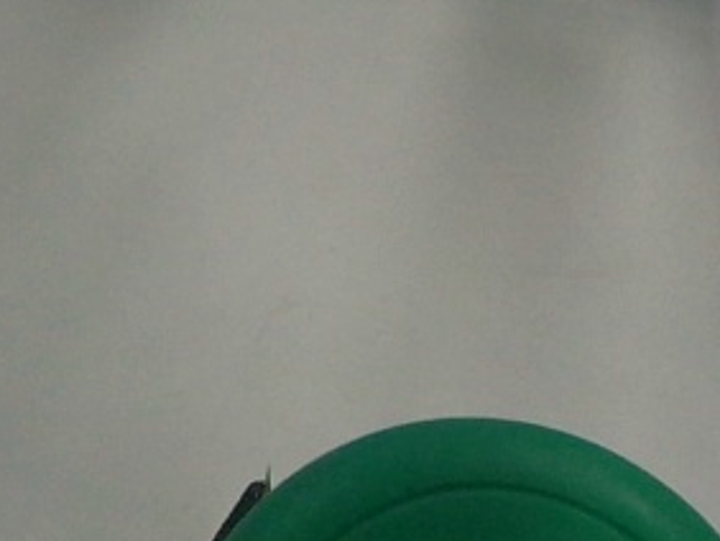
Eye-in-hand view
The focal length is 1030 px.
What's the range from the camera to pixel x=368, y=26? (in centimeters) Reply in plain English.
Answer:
Seen from the camera, pixel x=368, y=26 lies at a depth of 50.2 centimeters.
